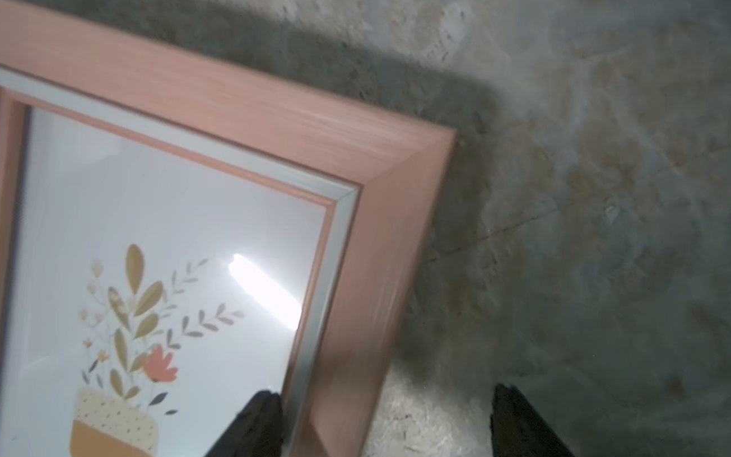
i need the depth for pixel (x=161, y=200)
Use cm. Pixel (x=161, y=200) sits about 10 centimetres away.
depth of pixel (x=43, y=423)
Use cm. I'd estimate 13 centimetres.
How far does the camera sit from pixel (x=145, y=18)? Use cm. 10 centimetres.
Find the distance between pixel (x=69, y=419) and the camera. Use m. 0.12 metres from the camera.
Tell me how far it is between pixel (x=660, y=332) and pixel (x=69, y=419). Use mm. About 171 millimetres.
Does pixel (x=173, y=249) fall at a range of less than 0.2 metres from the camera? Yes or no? Yes.
